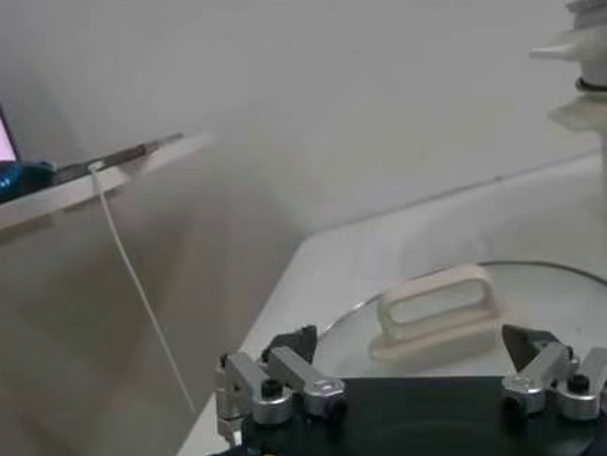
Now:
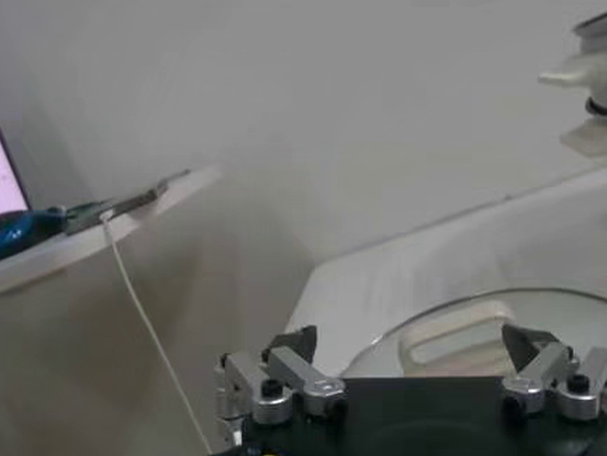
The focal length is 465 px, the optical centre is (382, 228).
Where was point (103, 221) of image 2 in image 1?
[91, 171]
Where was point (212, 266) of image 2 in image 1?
[202, 233]
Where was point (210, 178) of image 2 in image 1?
[202, 142]
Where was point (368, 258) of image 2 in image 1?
[357, 231]
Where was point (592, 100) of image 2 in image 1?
[582, 78]
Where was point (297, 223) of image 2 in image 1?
[288, 194]
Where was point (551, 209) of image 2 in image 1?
[540, 189]
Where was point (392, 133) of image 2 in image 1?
[387, 107]
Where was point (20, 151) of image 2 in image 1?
[12, 108]
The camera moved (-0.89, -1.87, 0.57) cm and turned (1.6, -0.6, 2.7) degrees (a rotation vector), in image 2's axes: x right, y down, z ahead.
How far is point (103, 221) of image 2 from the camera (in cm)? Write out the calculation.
Same point in image 1: (91, 171)
Lens distortion: small
With the camera's turn undone = (91, 171) rotated by (-1.6, 0.6, -2.7) degrees = (96, 198)
Shift in y = 198 - 221 = -23 px
Pixels from centre = 198 - 228 = -30 px
Depth = (focal length × move down - pixels from centre × move ahead) / shift = (465 × (-1.87) - (-30) × 0.57) / (-23) = (-869.55 - (-17.1)) / (-23) = -852.45 / (-23) = 37.1 cm
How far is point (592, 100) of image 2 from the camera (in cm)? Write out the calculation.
Same point in image 1: (582, 78)
Lens distortion: small
With the camera's turn undone = (582, 78) rotated by (-1.6, 0.6, -2.7) degrees = (579, 82)
Shift in y = 82 - 100 = -18 px
Pixels from centre = 82 - 228 = -146 px
Depth = (focal length × move down - pixels from centre × move ahead) / shift = (465 × (-1.87) - (-146) × 0.57) / (-18) = (-869.55 - (-83.22)) / (-18) = -786.33 / (-18) = 43.7 cm
